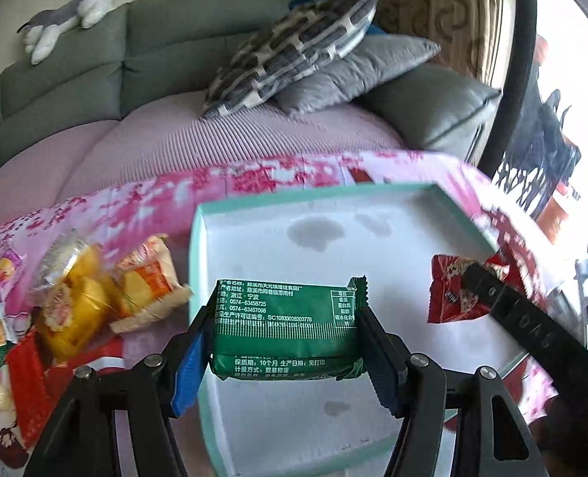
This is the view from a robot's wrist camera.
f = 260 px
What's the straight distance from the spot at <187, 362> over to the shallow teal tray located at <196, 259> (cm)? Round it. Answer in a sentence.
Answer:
The shallow teal tray located at <196, 259> lies at a distance from the spot at <187, 362> of about 13 centimetres.
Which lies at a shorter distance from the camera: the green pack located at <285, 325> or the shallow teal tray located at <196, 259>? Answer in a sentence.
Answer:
Looking at the green pack located at <285, 325> and the shallow teal tray located at <196, 259>, the camera sits closer to the green pack.
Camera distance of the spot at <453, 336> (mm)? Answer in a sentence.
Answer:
From the lens, the spot at <453, 336> is about 172 millimetres away.
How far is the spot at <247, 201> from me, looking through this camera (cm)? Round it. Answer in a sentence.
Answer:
The camera is separated from the spot at <247, 201> by 24 centimetres.
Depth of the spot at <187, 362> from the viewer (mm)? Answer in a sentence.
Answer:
The z-distance from the camera to the spot at <187, 362> is 71 millimetres.
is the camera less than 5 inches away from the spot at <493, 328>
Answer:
no
